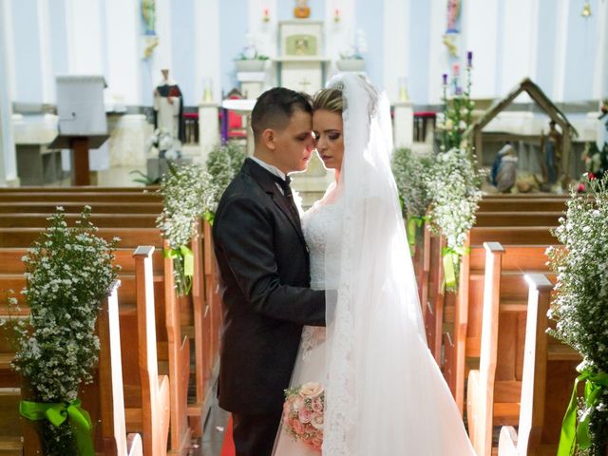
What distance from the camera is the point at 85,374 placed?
8.42 feet

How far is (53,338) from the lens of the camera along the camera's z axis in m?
2.47

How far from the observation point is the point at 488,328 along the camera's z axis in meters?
3.70

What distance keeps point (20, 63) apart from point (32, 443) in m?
10.9

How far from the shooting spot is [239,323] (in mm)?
2725

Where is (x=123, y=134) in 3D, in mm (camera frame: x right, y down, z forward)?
(-3577, -1849, 15148)

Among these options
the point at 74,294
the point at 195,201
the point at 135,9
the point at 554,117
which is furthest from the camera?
the point at 135,9

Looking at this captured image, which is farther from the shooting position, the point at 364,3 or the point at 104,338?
the point at 364,3

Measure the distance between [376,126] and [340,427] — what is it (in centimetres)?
102

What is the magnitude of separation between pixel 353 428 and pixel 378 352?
264 millimetres

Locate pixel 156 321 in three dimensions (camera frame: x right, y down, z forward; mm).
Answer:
(-848, 537, 4398)

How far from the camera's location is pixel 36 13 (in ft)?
40.0

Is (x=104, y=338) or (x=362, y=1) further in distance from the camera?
(x=362, y=1)

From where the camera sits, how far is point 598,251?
7.88ft

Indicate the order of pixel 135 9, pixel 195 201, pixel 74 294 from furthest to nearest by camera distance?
1. pixel 135 9
2. pixel 195 201
3. pixel 74 294

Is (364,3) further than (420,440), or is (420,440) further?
(364,3)

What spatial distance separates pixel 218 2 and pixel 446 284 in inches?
525

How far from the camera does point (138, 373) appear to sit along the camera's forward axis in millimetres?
3957

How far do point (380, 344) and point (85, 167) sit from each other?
24.6ft

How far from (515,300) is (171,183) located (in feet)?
7.18

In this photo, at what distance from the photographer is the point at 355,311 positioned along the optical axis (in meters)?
2.58

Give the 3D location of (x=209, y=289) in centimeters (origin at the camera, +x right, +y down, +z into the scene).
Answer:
(-68, 44, 549)

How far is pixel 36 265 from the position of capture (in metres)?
2.64
